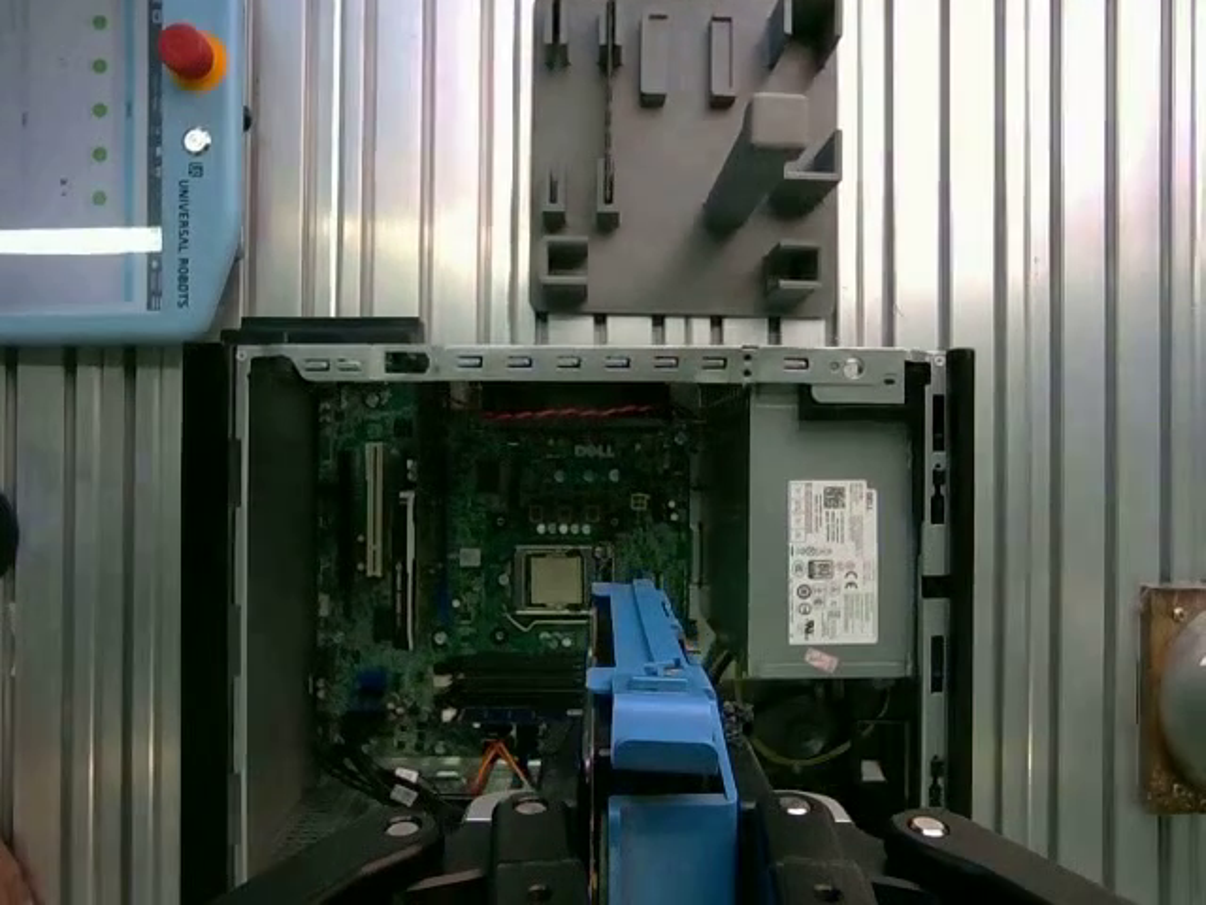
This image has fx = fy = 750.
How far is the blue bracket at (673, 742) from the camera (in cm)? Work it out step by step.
Real size: about 2.0 cm
Edges: (610, 749), (723, 738)
Size in pixels = sqrt((723 - 610)^2 + (749 - 738)^2) = 114 px
Distance from the camera = focal length * real size / size in pixels = 750 * 2.0 / 114 = 13.2 cm
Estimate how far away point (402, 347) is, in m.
0.334
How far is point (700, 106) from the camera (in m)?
0.499
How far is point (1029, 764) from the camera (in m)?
0.513
